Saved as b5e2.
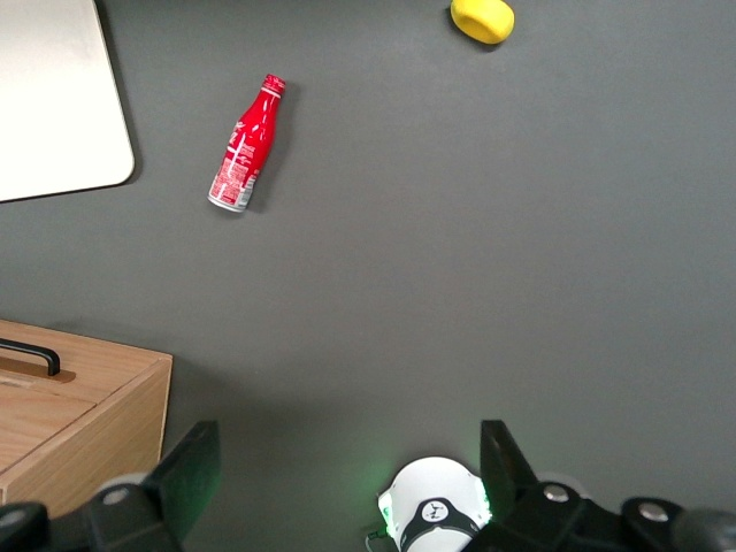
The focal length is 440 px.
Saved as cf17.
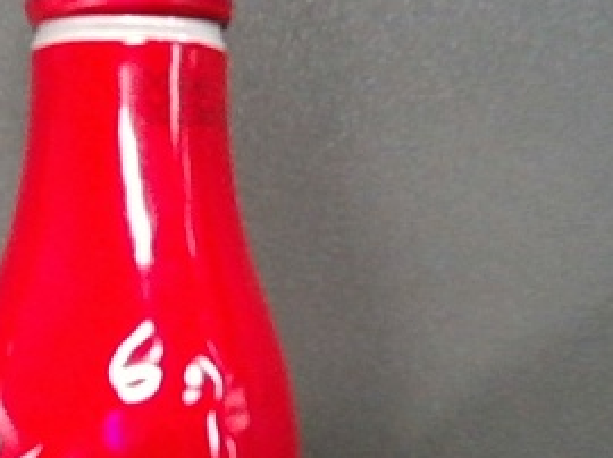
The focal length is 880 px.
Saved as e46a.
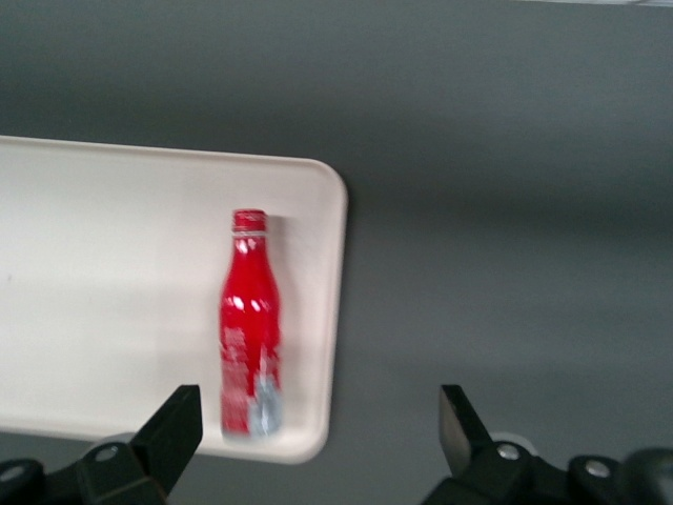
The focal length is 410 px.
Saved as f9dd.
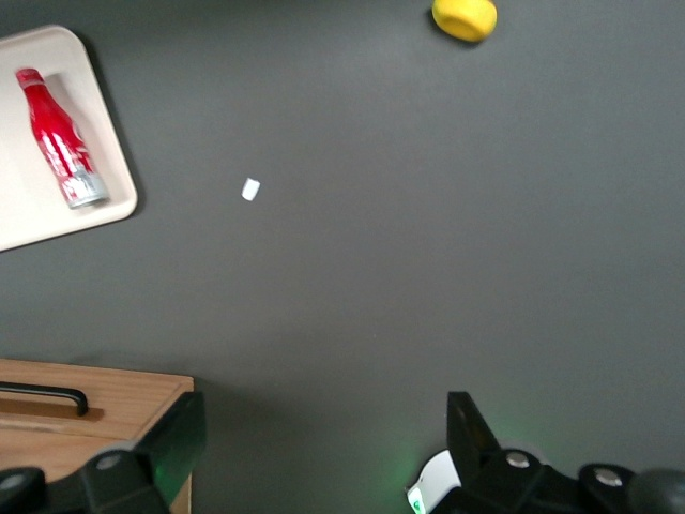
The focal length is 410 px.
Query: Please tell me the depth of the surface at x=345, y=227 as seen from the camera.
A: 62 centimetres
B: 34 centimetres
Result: A
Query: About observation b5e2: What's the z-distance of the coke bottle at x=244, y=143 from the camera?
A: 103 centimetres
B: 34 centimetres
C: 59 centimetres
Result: C
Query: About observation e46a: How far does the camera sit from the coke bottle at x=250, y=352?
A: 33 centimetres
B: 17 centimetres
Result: A
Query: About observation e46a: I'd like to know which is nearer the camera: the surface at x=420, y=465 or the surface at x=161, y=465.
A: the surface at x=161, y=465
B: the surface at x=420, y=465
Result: A
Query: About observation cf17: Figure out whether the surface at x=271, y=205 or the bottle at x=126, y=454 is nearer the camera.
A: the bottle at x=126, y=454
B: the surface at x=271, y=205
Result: A
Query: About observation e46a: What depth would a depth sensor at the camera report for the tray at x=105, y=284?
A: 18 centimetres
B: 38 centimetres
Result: B
